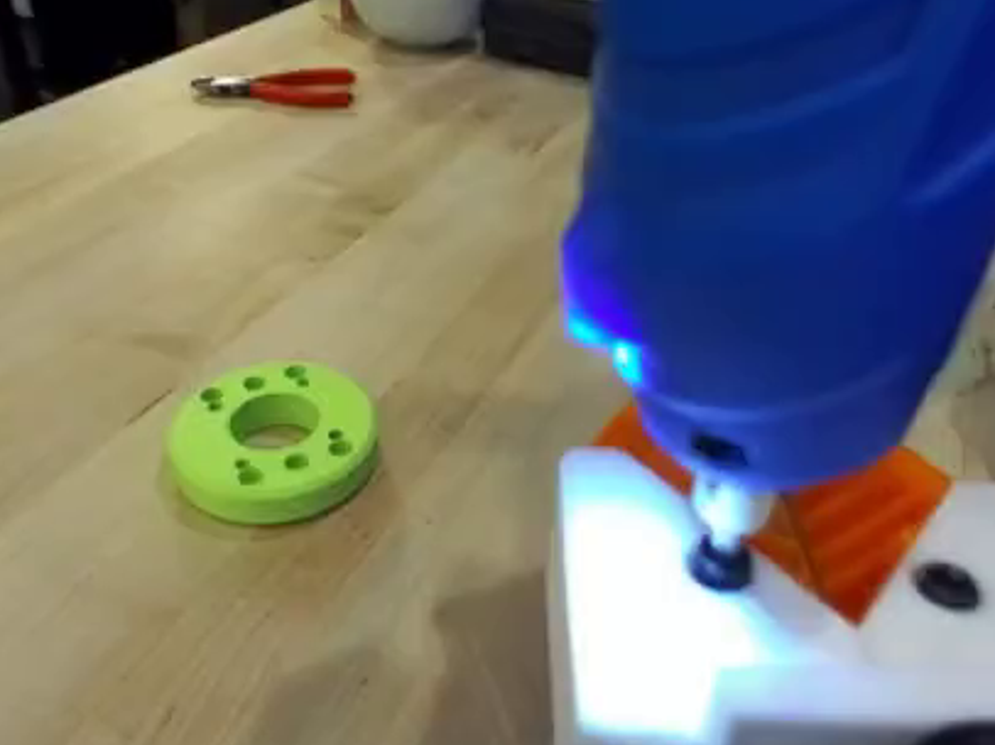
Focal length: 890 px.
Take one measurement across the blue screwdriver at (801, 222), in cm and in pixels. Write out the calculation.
Actual size ≈ 5.1 cm
Opposite edges: (583, 192), (993, 250)
Size in pixels = sqrt((993 - 583)^2 + (250 - 192)^2) = 414 px
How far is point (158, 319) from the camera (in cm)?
47.5
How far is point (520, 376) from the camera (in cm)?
45.8
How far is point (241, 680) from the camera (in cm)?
30.9
